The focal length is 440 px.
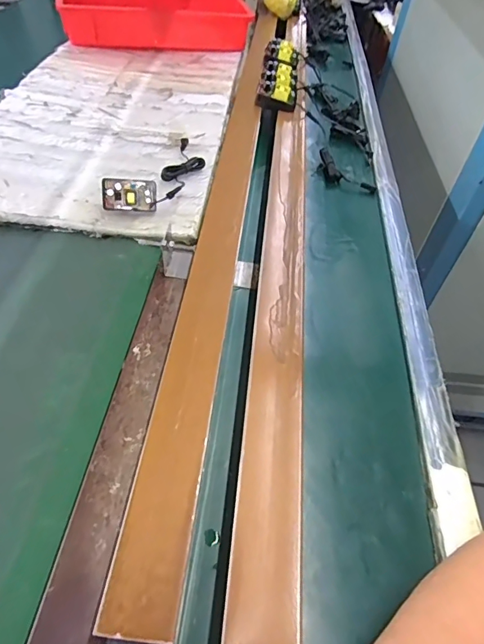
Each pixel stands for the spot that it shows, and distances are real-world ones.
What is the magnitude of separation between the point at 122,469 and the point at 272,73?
75.6 centimetres

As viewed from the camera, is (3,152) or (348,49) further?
(348,49)

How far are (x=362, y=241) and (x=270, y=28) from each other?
0.834 m

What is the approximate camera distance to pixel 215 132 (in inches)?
30.78

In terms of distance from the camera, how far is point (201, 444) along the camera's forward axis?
1.153 feet

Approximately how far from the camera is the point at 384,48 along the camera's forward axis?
1.349 meters

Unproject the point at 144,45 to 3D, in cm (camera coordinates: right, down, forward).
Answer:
(-23.4, -66.2, 104.6)

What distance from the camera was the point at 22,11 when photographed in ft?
4.720

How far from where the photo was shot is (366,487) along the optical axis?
39.7cm

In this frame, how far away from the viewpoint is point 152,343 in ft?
1.571

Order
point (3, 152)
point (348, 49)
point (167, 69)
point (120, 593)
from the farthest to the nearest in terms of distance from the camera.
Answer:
1. point (348, 49)
2. point (167, 69)
3. point (3, 152)
4. point (120, 593)

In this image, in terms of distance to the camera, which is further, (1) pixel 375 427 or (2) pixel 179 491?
(1) pixel 375 427

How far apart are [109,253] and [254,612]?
448mm

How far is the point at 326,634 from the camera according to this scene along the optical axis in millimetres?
318

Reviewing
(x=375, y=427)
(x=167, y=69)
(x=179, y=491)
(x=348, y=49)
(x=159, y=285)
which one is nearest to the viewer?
(x=179, y=491)

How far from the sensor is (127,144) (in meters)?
0.746

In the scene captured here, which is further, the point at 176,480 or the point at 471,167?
the point at 471,167

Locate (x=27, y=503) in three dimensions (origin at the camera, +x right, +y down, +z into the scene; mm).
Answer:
(-176, 149, 358)

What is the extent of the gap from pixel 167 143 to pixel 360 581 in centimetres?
68.9

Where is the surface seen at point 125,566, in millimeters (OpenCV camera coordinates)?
(-78, 163, 291)

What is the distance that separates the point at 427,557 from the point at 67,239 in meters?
0.548

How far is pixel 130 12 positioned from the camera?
100.3 cm

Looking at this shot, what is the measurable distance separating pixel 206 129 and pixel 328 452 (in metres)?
0.622
